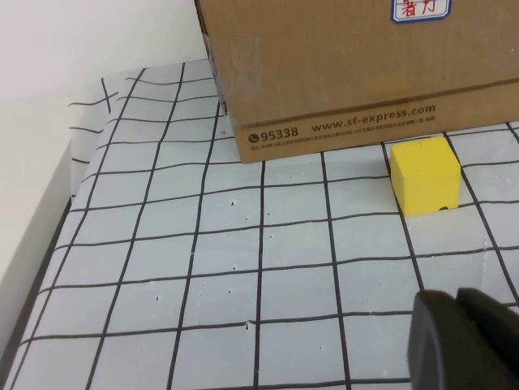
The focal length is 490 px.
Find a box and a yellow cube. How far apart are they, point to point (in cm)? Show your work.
Box: at (316, 75), depth ≈ 34.6 cm
Yellow cube: at (426, 170), depth ≈ 30.6 cm
Difference across the image ≈ 9.4 cm
Depth difference = 34.6 − 30.6 = 4.0 cm
Distance = √(difference across the image² + depth difference²) = √(9.4² + 4.0²) = 10.2 cm
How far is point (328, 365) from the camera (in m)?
0.256
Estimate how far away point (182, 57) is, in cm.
56.7
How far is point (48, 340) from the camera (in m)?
0.302
